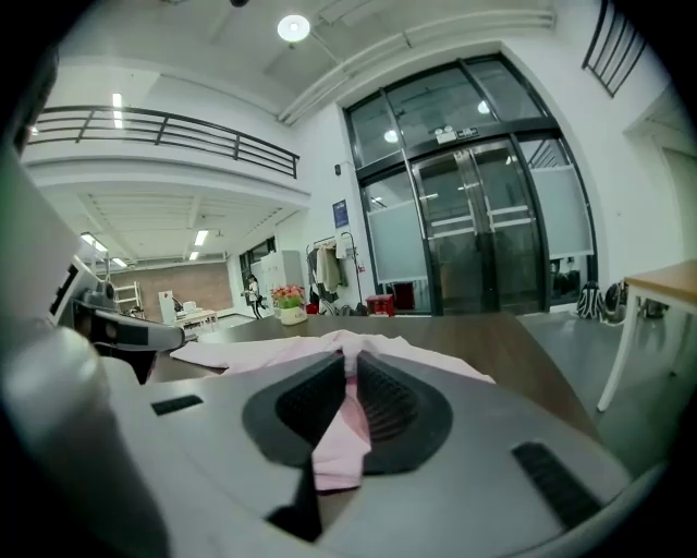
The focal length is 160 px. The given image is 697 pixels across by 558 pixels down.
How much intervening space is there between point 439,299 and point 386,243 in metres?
1.241

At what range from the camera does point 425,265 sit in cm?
239.3

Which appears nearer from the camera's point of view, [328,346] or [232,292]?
[328,346]

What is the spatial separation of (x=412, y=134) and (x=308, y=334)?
3.285 m

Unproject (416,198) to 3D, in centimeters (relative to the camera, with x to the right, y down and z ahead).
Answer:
(98.7, -111.4, 224.8)

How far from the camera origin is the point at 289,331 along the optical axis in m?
0.633

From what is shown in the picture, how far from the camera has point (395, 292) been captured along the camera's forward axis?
107.48 inches

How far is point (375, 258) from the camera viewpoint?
287.7cm

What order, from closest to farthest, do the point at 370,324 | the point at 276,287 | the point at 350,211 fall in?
the point at 370,324 < the point at 350,211 < the point at 276,287

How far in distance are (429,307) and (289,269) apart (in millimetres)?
2714

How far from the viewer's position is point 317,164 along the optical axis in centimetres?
293.5

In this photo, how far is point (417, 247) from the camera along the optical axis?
243.2 cm

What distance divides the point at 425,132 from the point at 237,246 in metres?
6.732

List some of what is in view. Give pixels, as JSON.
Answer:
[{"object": "cloth", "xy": [339, 435]}, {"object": "robe", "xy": [327, 349]}]

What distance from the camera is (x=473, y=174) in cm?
177.7

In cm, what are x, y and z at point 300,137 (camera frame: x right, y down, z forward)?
(-120.1, -320.3, 315.1)

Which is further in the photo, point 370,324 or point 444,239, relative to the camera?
point 444,239

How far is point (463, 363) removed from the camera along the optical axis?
0.243 metres
